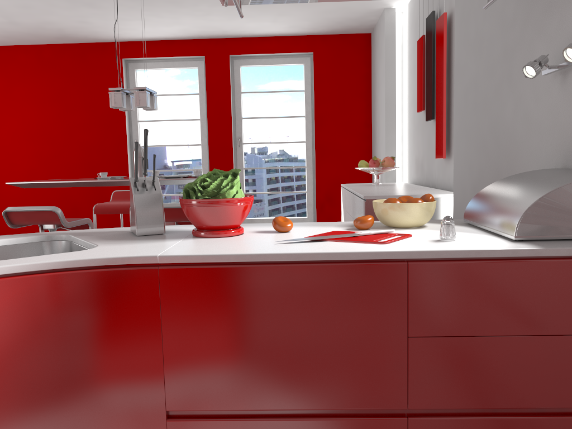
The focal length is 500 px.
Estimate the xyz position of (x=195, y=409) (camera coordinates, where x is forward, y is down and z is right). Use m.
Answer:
(1.24, 0.49, -0.23)

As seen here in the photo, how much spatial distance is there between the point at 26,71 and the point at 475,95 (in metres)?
5.58

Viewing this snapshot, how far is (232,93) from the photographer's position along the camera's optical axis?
607 centimetres

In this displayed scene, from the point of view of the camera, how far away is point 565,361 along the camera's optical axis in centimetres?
119

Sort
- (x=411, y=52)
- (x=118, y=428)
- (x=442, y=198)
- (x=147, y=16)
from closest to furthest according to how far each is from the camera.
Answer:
(x=118, y=428)
(x=442, y=198)
(x=411, y=52)
(x=147, y=16)

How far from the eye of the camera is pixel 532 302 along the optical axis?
1180mm

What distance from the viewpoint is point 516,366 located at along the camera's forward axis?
3.93 ft

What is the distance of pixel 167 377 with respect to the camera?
1231mm

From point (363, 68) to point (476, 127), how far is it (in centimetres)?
374

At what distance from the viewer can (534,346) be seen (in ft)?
3.91

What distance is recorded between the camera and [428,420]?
48.0 inches

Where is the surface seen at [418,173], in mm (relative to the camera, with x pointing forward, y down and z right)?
(4537, -376, 1210)

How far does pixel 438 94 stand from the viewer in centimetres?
359

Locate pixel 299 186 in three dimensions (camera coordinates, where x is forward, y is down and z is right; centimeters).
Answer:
(619, -35, 16)

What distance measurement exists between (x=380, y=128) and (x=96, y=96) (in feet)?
11.3

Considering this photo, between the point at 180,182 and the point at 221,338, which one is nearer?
the point at 221,338

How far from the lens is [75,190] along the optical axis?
6.16 metres

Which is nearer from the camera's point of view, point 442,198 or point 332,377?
point 332,377

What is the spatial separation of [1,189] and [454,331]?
6.40 metres

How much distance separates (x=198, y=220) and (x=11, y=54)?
19.2 feet

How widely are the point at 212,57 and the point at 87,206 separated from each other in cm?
241

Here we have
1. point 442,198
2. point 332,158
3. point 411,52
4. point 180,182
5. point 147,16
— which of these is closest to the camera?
point 442,198

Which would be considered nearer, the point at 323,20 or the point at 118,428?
the point at 118,428
